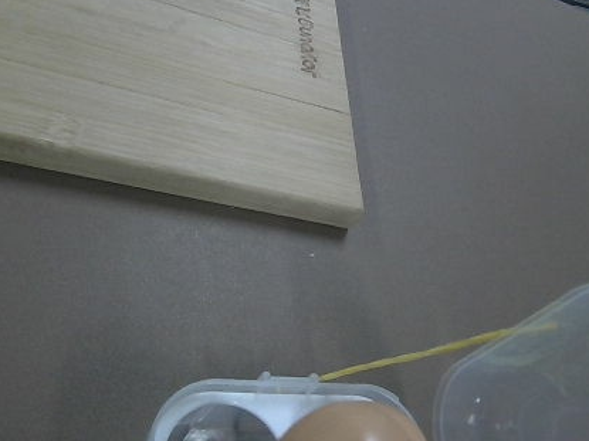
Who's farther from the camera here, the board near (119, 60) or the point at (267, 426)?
board near (119, 60)
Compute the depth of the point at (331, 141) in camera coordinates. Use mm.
338
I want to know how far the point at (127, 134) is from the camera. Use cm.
28.6
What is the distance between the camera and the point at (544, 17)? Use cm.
55.4
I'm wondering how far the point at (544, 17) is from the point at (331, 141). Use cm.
31.6
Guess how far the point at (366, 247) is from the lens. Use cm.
33.0
